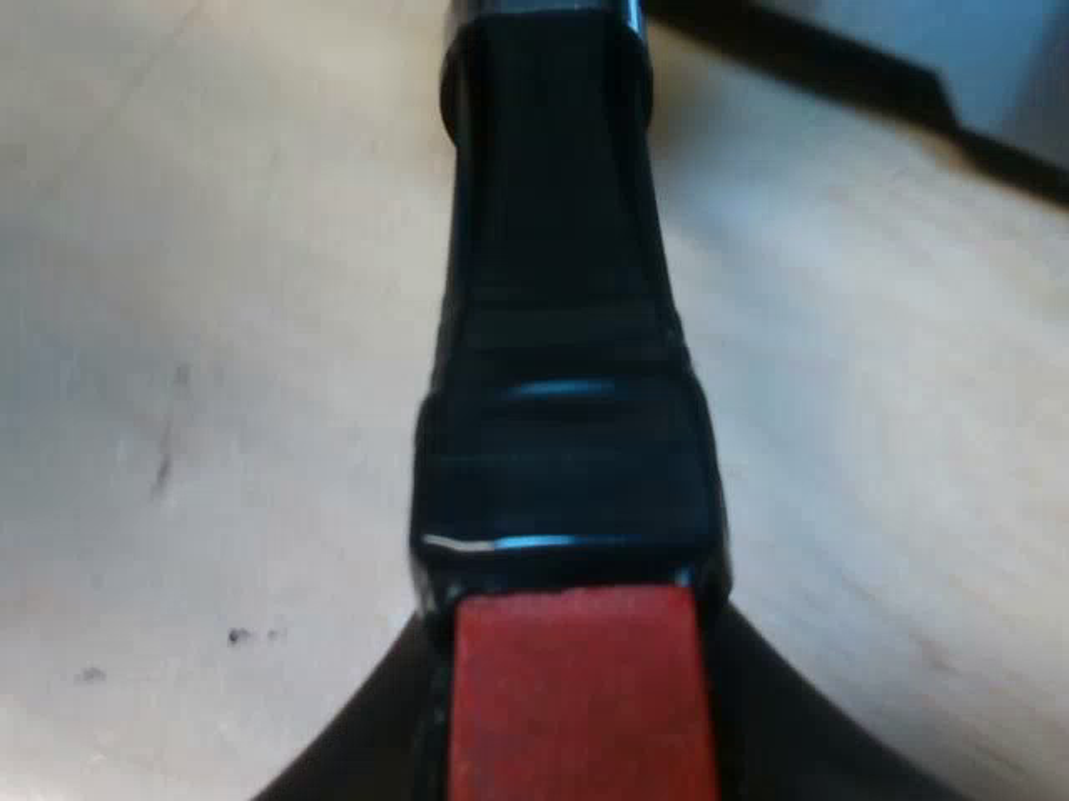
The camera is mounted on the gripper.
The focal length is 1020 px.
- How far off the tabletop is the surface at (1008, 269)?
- 0.000 m.
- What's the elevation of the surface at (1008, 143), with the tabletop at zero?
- 0.018 m.
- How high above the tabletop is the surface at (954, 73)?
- 0.029 m.
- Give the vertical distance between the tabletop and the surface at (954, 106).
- 0.022 m.
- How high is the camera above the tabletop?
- 0.195 m.
